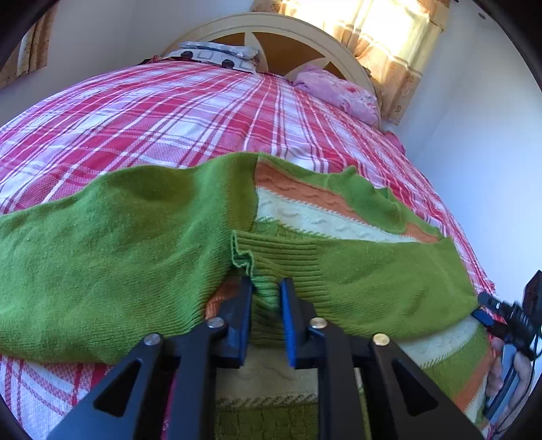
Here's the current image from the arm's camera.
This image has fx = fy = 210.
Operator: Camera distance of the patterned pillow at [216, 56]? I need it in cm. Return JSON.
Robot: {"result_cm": 90.5}
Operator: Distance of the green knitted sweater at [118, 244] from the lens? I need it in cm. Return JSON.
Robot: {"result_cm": 10.6}
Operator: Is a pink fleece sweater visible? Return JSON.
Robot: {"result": false}
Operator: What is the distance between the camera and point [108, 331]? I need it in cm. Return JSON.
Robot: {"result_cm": 6.9}
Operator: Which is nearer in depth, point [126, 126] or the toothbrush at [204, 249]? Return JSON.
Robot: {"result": null}
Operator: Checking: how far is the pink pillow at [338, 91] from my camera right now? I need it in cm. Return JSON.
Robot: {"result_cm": 98.7}
